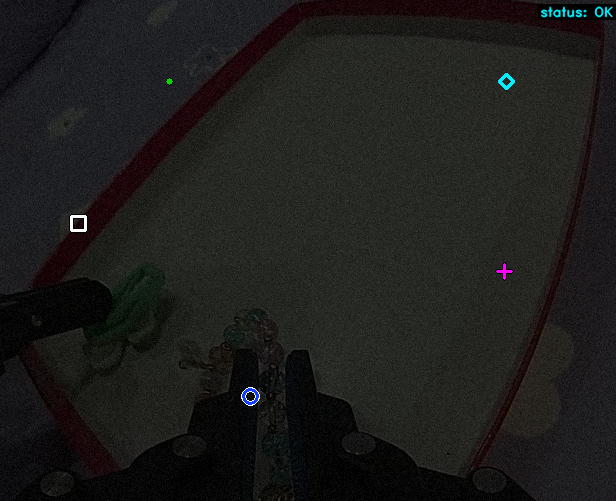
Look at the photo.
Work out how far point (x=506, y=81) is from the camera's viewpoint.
I'd say 19.4 cm.
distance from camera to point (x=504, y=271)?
That's 14.0 cm.
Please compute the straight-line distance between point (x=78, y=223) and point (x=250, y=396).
Straight line: 16.4 cm.
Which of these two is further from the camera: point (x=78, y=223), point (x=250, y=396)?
The more distant is point (x=78, y=223).
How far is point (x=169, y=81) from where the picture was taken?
Depth: 29.5 cm.
